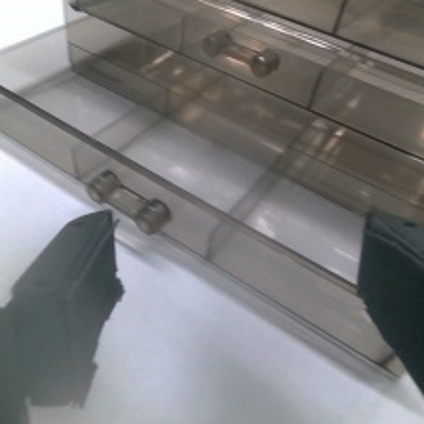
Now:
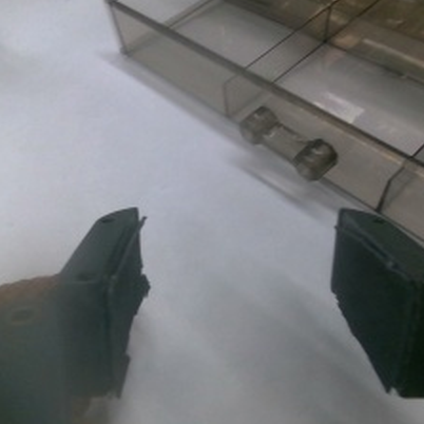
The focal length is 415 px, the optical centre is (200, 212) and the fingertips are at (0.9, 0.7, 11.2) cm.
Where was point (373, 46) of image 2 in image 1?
[205, 123]
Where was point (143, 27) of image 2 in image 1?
out of view
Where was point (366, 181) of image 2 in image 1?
[195, 235]
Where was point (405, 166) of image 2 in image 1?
[224, 222]
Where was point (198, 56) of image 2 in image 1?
[48, 123]
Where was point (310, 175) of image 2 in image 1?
[149, 230]
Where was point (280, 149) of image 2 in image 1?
[123, 207]
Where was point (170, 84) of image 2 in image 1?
[22, 147]
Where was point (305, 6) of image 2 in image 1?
[147, 86]
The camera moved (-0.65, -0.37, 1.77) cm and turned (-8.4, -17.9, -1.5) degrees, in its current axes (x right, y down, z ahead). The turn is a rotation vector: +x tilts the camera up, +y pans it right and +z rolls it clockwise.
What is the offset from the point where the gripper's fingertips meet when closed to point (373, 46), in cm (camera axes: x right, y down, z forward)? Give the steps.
Match in image 1: (205, 123)
Lens distortion: small, but there's too little parallax to triangulate reliably
Estimated depth ≈ 17.8 cm
Right of the camera = (x − centre x) × depth ÷ focal length = (373 − 200) × 17.8 ÷ 415 = 7.4 cm
Down from the camera = (y − centre y) × depth ÷ focal length = (46 − 212) × 17.8 ÷ 415 = -7.1 cm
Offset = (right, down, depth) − fingertips = (7.4, -7.1, 17.8) − (0.9, 0.7, 11.2) = (6.5, -7.8, 6.6) cm
If I closed now, would that point be between the fingertips? no
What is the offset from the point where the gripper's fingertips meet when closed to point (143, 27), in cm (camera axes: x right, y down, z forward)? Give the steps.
Match in image 1: out of view, so can't triangulate
Estimated depth ≈ 17.6 cm
Right of the camera = (x − centre x) × depth ÷ focal length = (143 − 200) × 17.6 ÷ 415 = -2.4 cm
Down from the camera = (y − centre y) × depth ÷ focal length = (27 − 212) × 17.6 ÷ 415 = -7.8 cm
Offset = (right, down, depth) − fingertips = (-2.4, -7.8, 17.6) − (0.9, 0.7, 11.2) = (-3.3, -8.5, 6.4) cm
If I closed now, would that point be between the fingertips? no
